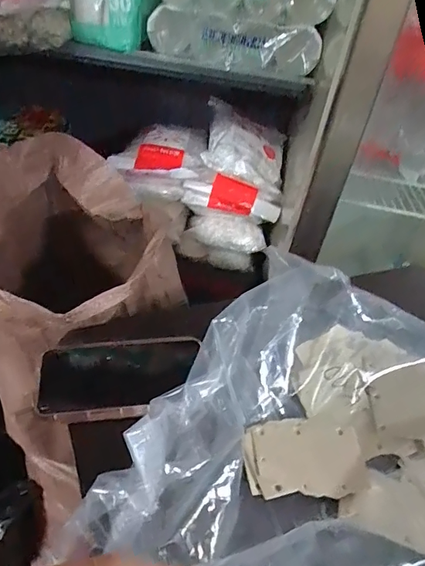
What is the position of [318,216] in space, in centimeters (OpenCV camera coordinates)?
(15.3, -9.7, 65.8)

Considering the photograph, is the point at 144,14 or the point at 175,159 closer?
the point at 144,14

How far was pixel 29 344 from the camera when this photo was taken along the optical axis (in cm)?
47.5

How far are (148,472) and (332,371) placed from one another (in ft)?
0.635

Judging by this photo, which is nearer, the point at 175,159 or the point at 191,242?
the point at 175,159

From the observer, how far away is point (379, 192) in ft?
2.592

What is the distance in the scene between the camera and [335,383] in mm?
410

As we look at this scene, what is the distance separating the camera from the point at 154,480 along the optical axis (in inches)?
11.55

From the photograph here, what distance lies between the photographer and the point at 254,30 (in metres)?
0.708

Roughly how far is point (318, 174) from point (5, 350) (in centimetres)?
46.2

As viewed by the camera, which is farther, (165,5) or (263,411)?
(165,5)

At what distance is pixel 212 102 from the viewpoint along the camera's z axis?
1022mm

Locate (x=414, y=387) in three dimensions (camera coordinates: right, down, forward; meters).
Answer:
(0.180, 0.093, 0.416)

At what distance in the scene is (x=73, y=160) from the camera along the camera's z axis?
0.707 meters

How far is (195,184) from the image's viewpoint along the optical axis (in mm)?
883

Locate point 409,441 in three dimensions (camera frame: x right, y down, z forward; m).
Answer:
(0.163, 0.131, 0.387)

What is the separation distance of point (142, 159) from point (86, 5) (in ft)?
0.895

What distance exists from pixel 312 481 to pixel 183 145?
70.6 centimetres

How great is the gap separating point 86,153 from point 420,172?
2.004ft

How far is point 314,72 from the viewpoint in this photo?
75.6 centimetres

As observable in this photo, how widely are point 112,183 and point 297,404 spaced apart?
0.458 m

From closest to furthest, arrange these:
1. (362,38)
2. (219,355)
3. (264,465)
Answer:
(264,465) → (219,355) → (362,38)

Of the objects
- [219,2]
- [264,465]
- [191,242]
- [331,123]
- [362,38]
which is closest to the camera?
[264,465]
